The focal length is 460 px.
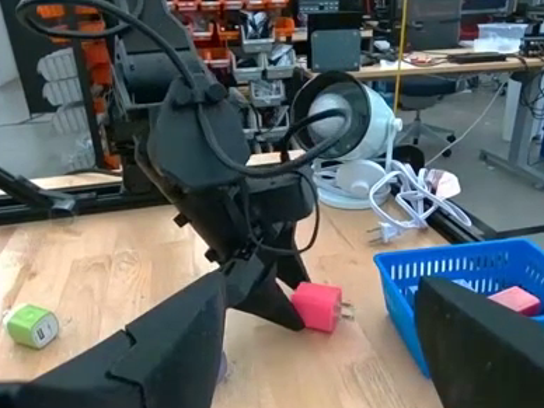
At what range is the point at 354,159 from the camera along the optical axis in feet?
1.97

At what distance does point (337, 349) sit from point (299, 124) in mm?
297

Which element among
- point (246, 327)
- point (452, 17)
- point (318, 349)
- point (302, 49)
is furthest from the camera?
point (452, 17)

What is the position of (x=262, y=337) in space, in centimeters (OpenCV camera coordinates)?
(-0.8, 11.9, 40.6)

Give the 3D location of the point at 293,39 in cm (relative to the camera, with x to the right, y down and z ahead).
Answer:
(11.2, -84.3, 234.6)

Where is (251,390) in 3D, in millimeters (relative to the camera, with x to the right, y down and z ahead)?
(-16, 145, 350)

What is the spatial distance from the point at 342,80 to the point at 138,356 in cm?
55.2

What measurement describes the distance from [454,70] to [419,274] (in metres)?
2.14

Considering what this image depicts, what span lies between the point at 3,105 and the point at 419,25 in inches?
161.90

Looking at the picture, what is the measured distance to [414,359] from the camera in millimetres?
371

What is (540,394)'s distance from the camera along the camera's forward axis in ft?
0.20

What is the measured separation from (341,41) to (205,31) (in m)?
0.65

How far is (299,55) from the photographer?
2401 millimetres

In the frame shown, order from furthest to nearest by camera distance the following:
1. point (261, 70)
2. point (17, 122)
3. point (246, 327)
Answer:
point (17, 122) > point (261, 70) > point (246, 327)

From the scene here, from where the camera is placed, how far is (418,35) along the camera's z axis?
295.7 centimetres

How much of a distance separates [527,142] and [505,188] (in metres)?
0.38

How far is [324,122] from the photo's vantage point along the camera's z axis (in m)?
0.59

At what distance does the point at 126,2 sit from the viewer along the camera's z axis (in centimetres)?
38.0

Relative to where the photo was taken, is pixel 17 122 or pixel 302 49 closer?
pixel 302 49

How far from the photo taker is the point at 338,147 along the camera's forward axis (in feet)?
1.96

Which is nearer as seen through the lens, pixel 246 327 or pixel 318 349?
pixel 318 349

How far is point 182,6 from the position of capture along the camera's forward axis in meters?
2.06

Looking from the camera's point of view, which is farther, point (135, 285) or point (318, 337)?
point (135, 285)
